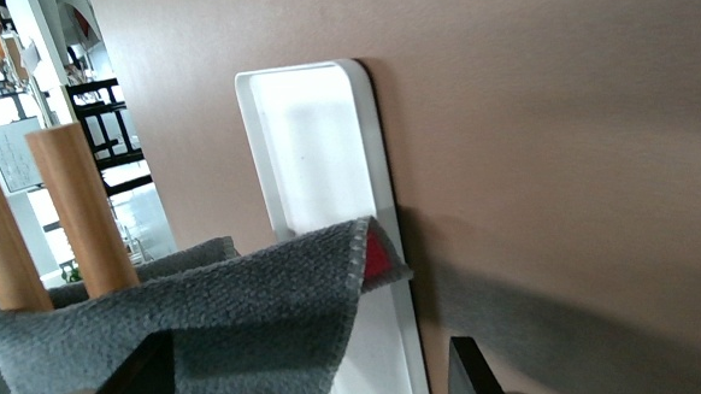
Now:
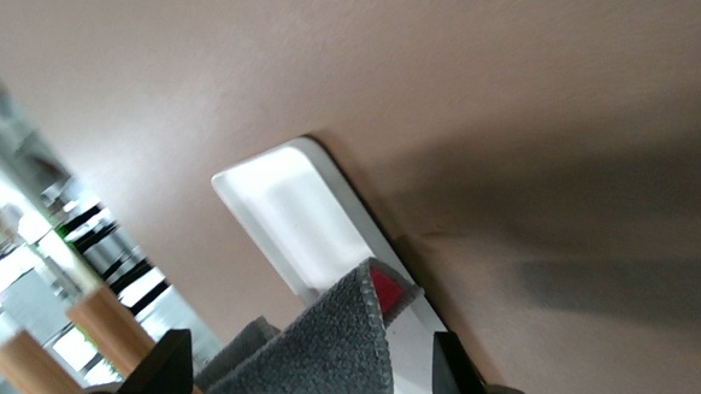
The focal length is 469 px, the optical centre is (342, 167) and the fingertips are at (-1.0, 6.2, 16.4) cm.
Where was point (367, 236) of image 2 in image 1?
[377, 194]
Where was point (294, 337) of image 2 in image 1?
[259, 265]
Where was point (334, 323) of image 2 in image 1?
[308, 267]
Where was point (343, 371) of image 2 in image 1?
[298, 321]
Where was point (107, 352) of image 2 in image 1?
[54, 194]
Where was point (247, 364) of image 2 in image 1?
[198, 272]
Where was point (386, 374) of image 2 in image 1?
[340, 343]
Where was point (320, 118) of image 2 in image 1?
[381, 45]
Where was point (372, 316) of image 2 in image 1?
[352, 276]
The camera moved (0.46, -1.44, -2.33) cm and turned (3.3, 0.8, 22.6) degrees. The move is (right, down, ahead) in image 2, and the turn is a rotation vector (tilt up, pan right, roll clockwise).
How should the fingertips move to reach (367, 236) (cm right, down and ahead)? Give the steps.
In image 1: (377, 194)
Lens distortion: small
Without the rotation = (377, 194) rotated by (-3.3, -0.8, -22.6) degrees = (384, 206)
Disparity in y = 206 - 236 = -30 px
Pixels from centre = 206 - 167 = 39 px
Depth = (focal length × move down - pixels from centre × move ahead) / disparity = (469 × (-1.44) - 39 × (-2.33)) / (-30) = (-675.36 - (-90.87)) / (-30) = -584.49 / (-30) = 19.5 cm
Right of the camera = (x - centre x) × depth / focal length = (367 - 342) × 19.5 / 469 = 1.0 cm
Down from the camera = (y - centre y) × depth / focal length = (236 - 167) × 19.5 / 469 = 2.9 cm
From the fingertips = (right, down, depth) - fingertips = (1.0, 2.9, 19.5) - (-1.0, 6.2, 16.4) = (2.0, -3.3, 3.1) cm
Is that point where the fingertips would close? no
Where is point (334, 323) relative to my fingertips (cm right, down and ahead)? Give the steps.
In image 1: (308, 267)
Lens distortion: small
Without the rotation = (308, 267) rotated by (-3.3, -0.8, -22.6) degrees = (348, 302)
Disparity in y = 302 - 323 = -21 px
Pixels from centre = 302 - 167 = 135 px
Depth = (focal length × move down - pixels from centre × move ahead) / disparity = (469 × (-1.44) - 135 × (-2.33)) / (-21) = (-675.36 - (-314.55)) / (-21) = -360.81 / (-21) = 17.2 cm
Right of the camera = (x - centre x) × depth / focal length = (334 - 342) × 17.2 / 469 = -0.3 cm
Down from the camera = (y - centre y) × depth / focal length = (323 - 167) × 17.2 / 469 = 5.7 cm
From the fingertips = (right, down, depth) - fingertips = (-0.3, 5.7, 17.2) - (-1.0, 6.2, 16.4) = (0.7, -0.5, 0.8) cm
Is that point where the fingertips would close? maybe
